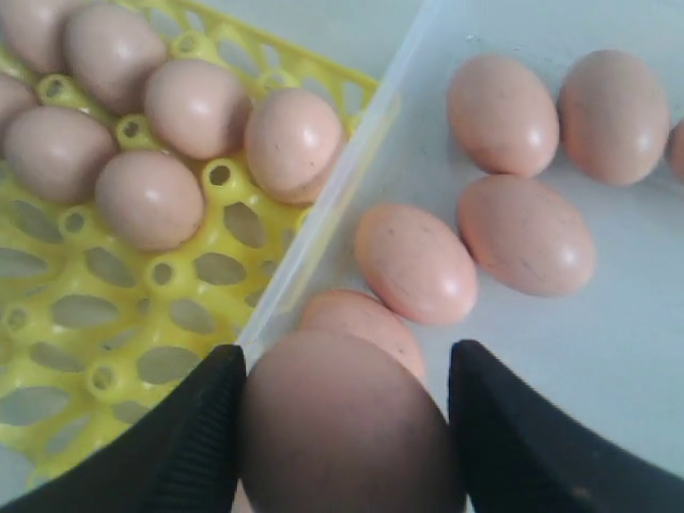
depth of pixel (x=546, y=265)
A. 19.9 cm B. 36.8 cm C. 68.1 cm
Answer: A
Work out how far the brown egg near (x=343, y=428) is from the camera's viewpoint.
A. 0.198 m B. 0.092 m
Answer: B
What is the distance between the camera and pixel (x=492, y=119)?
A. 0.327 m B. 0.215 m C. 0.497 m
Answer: B
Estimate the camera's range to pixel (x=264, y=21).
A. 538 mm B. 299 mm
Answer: B
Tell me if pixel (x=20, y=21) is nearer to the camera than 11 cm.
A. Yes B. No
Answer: B
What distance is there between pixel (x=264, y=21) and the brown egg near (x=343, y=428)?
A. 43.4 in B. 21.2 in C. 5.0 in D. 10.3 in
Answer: D
